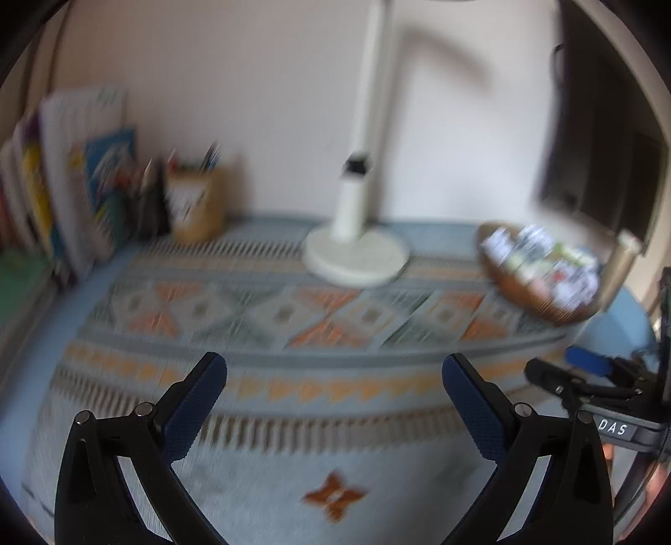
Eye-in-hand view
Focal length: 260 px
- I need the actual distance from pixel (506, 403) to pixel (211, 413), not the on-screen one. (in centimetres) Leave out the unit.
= 20.8
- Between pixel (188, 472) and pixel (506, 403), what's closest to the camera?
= pixel (506, 403)
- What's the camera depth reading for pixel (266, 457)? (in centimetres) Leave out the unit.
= 15.7
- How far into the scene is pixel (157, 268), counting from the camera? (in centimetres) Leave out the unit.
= 32.3
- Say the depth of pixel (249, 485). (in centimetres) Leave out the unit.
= 13.6
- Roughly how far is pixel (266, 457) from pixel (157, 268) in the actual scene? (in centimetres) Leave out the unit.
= 30.9
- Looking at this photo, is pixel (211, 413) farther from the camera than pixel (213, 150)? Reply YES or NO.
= NO
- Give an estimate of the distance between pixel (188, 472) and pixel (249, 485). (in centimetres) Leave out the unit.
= 4.9
